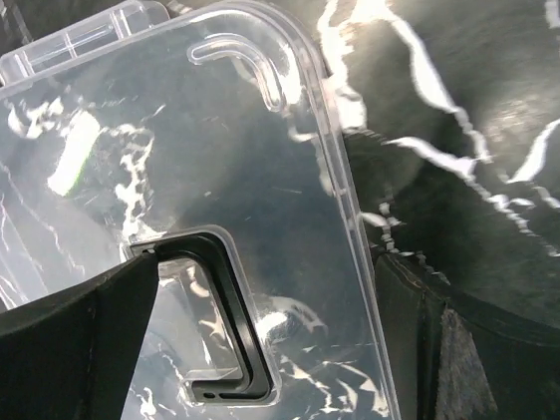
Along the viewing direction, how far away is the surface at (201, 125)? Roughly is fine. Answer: About 15 cm
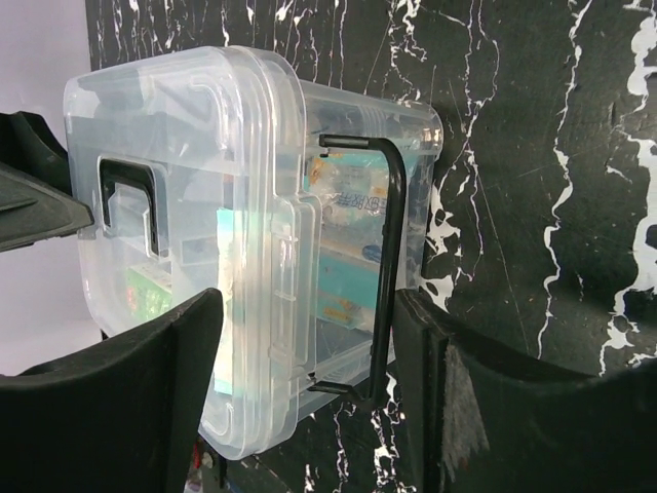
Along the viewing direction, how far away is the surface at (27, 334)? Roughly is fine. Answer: About 65 cm
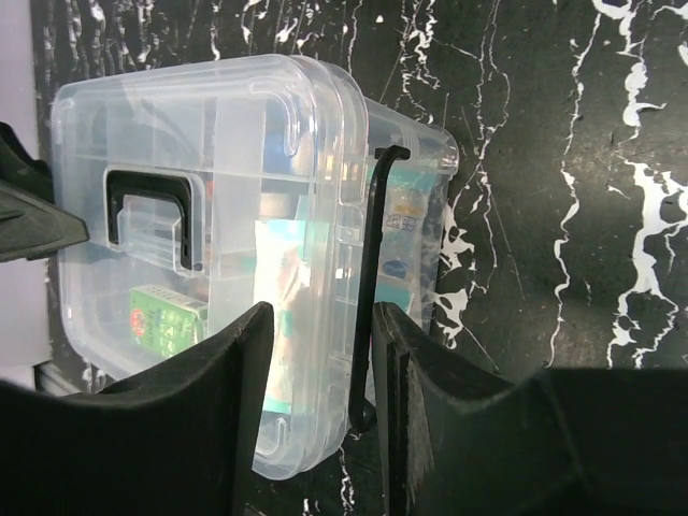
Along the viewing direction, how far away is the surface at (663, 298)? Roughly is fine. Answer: About 20 cm
